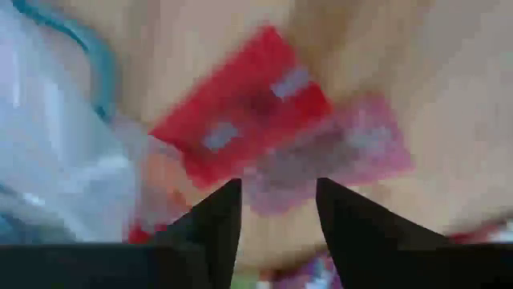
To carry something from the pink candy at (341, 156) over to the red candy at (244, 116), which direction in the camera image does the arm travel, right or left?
left
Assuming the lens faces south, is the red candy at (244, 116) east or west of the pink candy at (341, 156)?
east
